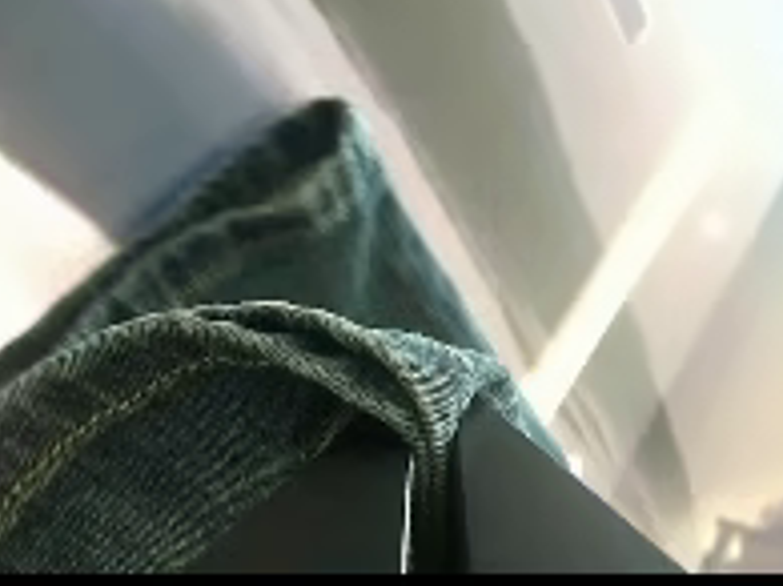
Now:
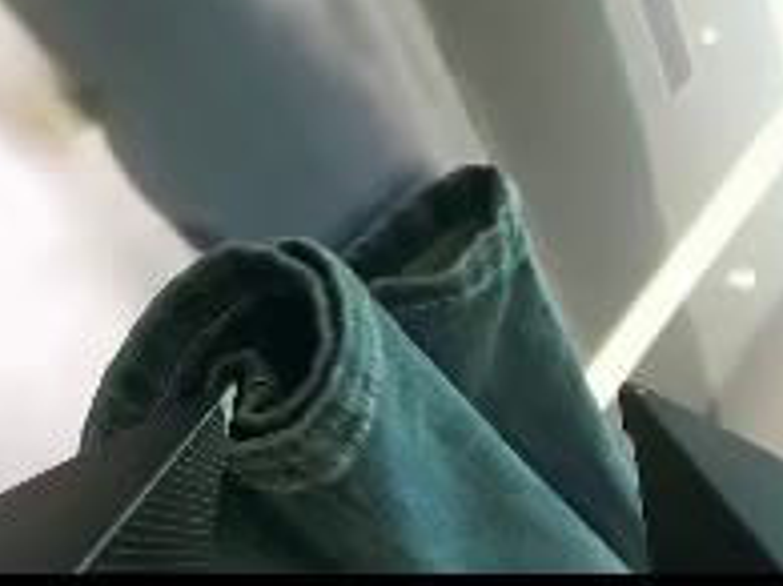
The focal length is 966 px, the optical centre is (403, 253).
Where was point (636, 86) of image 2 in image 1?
[538, 43]
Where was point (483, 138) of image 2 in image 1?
[386, 100]
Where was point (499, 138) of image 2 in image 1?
[402, 99]
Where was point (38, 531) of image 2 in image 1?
on the gripper
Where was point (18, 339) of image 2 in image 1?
out of view
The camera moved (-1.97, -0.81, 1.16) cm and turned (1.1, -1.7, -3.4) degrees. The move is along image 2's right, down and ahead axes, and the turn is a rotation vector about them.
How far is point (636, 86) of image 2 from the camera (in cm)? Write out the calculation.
Match in image 1: (538, 43)
Lens distortion: small
With the camera's turn undone = (538, 43) rotated by (-1.1, 1.7, 3.4) degrees = (578, 71)
Disparity in x = 578 - 636 = -58 px
Pixels from centre = 578 - 403 = 175 px
Depth = (focal length * move right - pixels from centre * move ahead) / disparity = (966 * (-1.97) - 175 * 1.16) / (-58) = (-1903.02 - 203) / (-58) = -2106.02 / (-58) = 36.3 cm
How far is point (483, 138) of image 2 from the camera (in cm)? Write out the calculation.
Match in image 1: (386, 100)
Lens distortion: small
With the camera's turn undone = (386, 100) rotated by (-1.1, 1.7, 3.4) degrees = (423, 119)
Disparity in x = 423 - 483 = -60 px
Pixels from centre = 423 - 403 = 20 px
Depth = (focal length * move right - pixels from centre * move ahead) / disparity = (966 * (-1.97) - 20 * 1.16) / (-60) = (-1903.02 - 23.2) / (-60) = -1926.22 / (-60) = 32.1 cm
